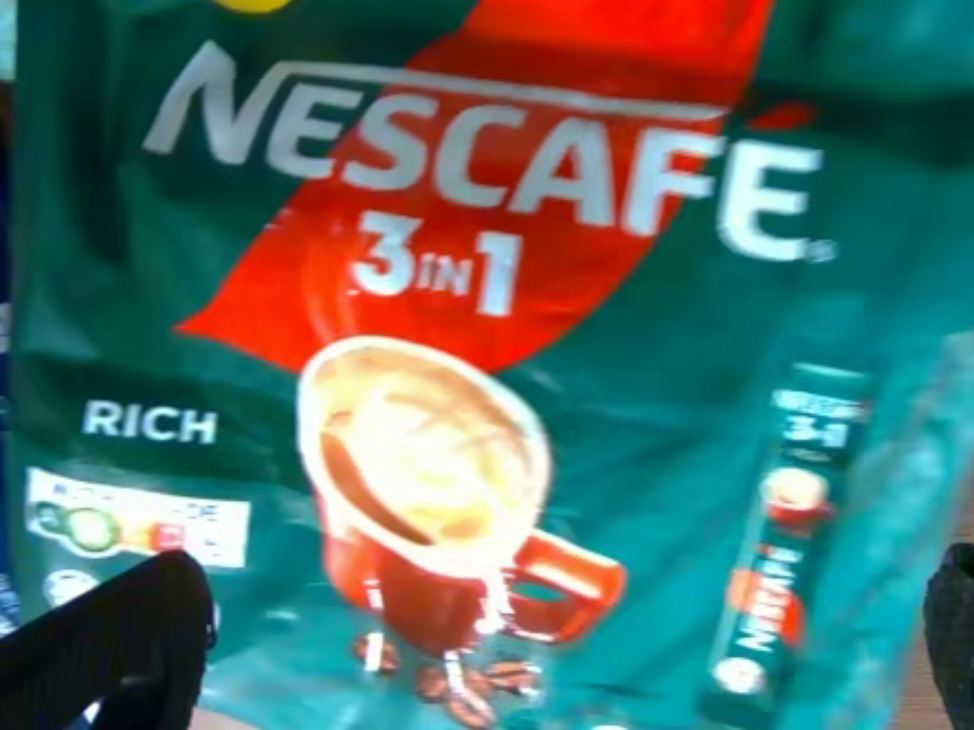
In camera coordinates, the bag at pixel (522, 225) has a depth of 12.9 centimetres.
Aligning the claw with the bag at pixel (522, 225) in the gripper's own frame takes 1.1 centimetres left and 3.3 centimetres up.
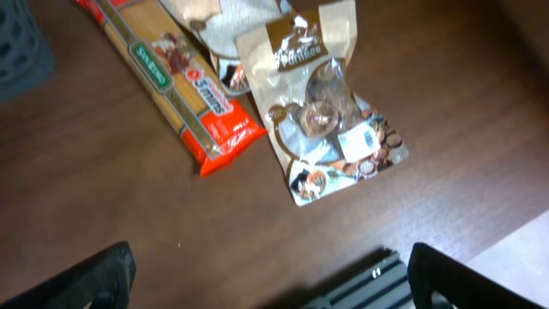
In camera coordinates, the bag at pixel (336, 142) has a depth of 35.8 centimetres.
